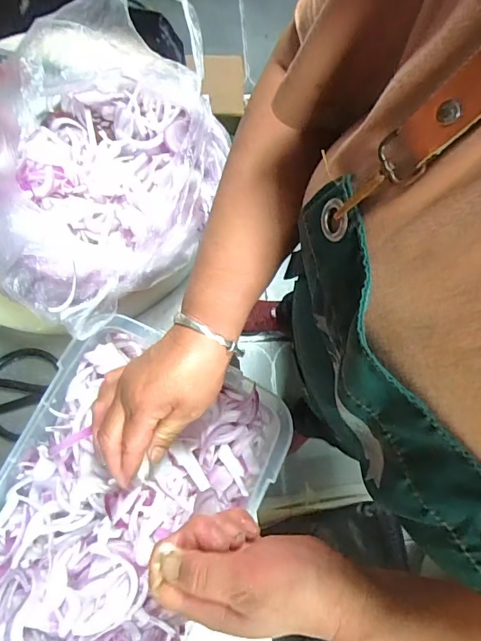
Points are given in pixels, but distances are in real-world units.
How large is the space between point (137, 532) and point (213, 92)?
1.07 m

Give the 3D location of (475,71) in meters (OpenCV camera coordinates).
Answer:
(0.087, -0.092, 0.163)

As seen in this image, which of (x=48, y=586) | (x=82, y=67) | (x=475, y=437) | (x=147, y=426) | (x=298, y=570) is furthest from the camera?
(x=82, y=67)

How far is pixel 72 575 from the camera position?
389 mm

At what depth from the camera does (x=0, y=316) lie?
20.69 inches

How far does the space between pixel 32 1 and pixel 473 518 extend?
1.05 metres

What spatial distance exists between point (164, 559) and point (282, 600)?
0.08 meters

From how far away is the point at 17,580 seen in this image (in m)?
0.39

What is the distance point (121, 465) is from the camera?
350 mm

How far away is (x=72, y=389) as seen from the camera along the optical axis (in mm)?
450

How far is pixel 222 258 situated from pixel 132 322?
6.39 inches

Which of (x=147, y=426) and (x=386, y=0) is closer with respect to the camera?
(x=386, y=0)

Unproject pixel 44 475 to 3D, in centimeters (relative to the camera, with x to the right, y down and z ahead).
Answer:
(-20.0, 15.8, 44.1)

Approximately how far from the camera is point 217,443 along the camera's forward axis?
446 millimetres

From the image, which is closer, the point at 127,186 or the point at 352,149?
the point at 352,149

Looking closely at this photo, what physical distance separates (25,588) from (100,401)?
17.6 cm

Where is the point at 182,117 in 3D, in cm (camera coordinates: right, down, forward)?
(-6.9, -24.0, 50.5)

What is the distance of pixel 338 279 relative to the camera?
24.3 centimetres

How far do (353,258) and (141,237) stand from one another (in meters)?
0.34

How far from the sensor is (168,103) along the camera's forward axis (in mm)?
502

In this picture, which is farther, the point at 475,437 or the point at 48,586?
the point at 48,586

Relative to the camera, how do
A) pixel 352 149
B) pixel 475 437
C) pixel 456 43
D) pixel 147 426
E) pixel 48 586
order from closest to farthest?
pixel 456 43
pixel 475 437
pixel 352 149
pixel 147 426
pixel 48 586

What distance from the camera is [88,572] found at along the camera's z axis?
390 millimetres
